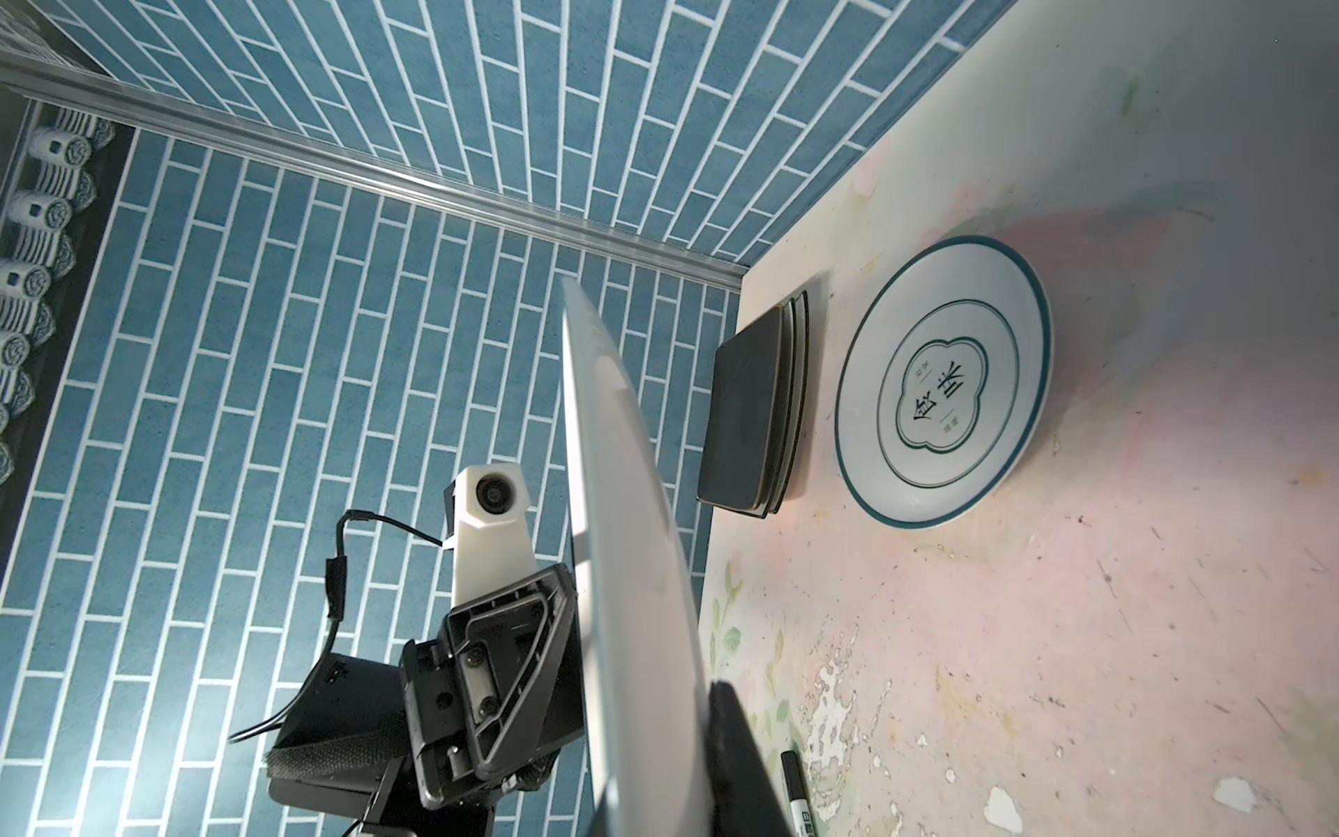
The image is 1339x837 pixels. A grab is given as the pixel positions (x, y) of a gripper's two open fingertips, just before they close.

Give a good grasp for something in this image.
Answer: [[988, 317], [1080, 231]]

